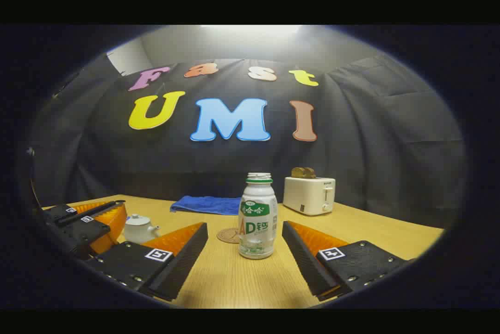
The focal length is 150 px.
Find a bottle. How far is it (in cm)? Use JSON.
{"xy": [256, 217], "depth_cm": 22.0}
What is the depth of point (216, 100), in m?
0.662
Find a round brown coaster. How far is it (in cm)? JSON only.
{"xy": [228, 235], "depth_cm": 33.5}
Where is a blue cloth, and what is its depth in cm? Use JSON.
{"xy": [207, 204], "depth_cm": 57.1}
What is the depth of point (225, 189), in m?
0.695
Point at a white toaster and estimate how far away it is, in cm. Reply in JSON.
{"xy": [308, 197], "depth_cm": 46.8}
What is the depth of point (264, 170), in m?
0.690
